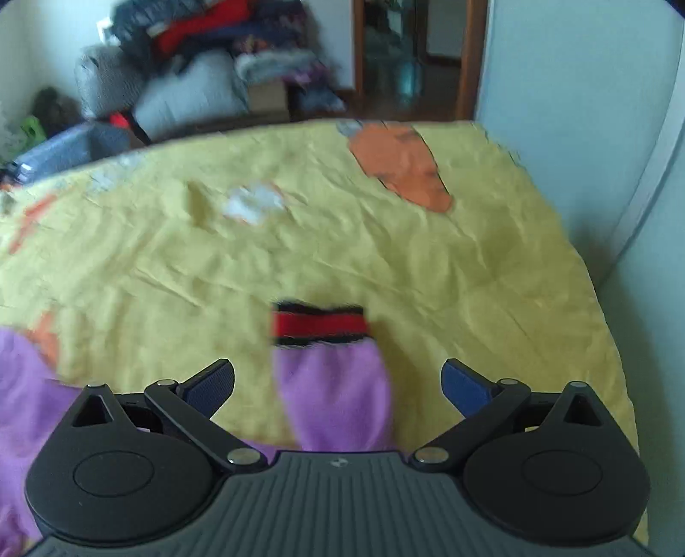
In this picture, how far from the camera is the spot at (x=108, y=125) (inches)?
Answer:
24.8 inches
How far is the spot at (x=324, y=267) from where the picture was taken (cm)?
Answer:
22.1 centimeters
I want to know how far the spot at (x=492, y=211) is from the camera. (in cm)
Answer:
24.4 centimeters
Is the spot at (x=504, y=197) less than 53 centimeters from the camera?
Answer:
Yes
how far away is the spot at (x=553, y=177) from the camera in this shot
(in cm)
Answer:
55.7 centimeters
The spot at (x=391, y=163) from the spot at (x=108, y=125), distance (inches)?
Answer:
32.8 inches
